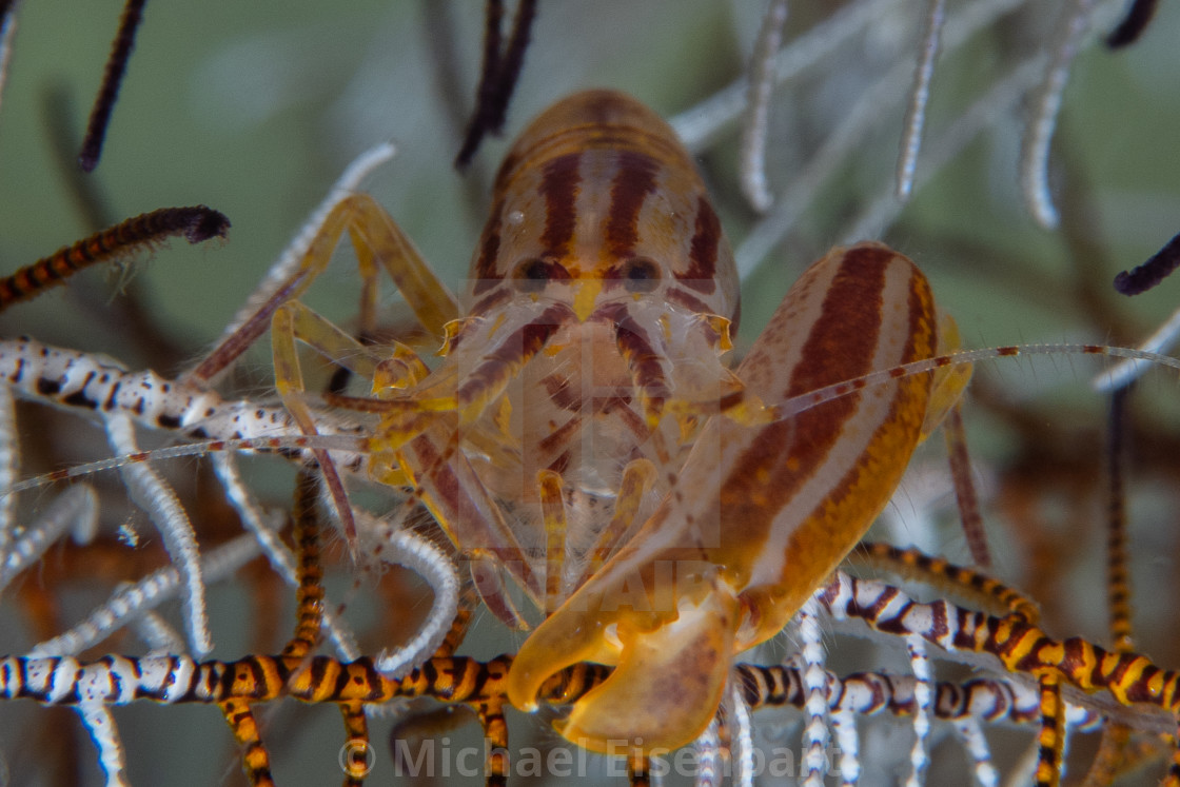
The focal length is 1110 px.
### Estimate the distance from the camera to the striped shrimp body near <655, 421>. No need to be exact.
1 in.

